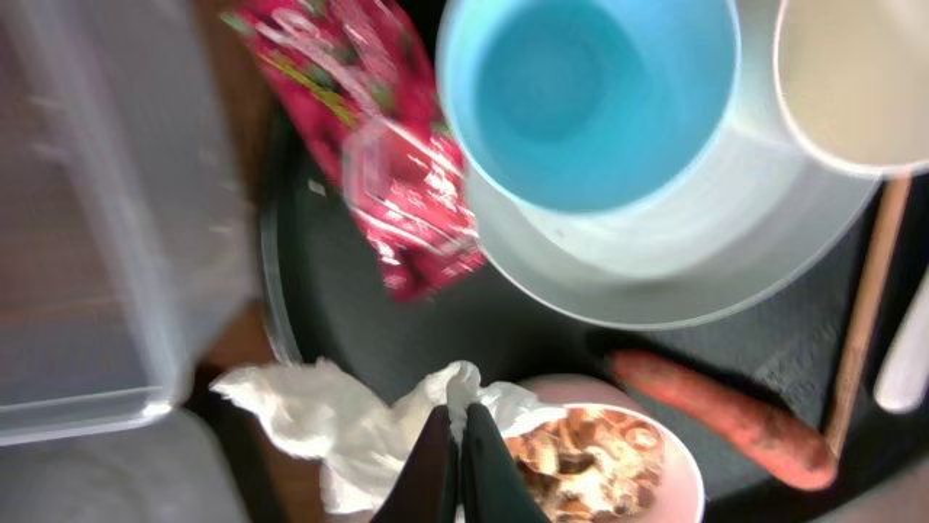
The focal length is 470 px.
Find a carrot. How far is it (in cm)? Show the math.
Pixel: (762, 430)
Edge pixels: (631, 351), (833, 477)
Size in pixels = sqrt((833 - 631)^2 + (477 - 351)^2) = 238 px
Real size ≈ 11.8 cm
Distance from the camera = focal length * real size / size in pixels = 470 * 11.8 / 238 = 23.3 cm
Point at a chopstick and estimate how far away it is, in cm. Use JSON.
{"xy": [894, 196], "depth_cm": 20.9}
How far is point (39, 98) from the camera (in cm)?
21.4
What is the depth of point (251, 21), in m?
0.172
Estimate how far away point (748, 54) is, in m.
0.120
